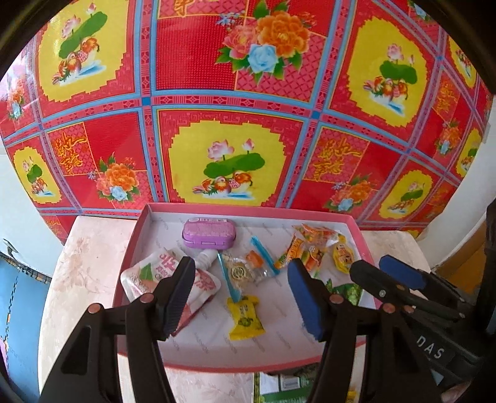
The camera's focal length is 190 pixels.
If this photo were printed on thin paper and held up to a light, would the red-and-white packet at x=140, y=279 look to the left or right of the yellow candy at x=248, y=326 when seen from the front? Answer: Left
Quick one: tapping the red-and-white packet at x=140, y=279 to move it nearer the yellow candy at x=248, y=326. left or right side, as seen in the image? Answer: Left
